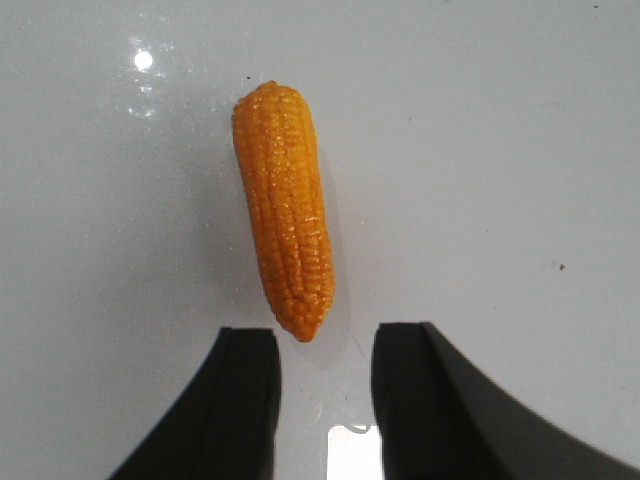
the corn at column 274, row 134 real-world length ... 133 mm
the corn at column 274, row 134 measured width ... 37 mm
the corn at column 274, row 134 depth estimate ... 248 mm
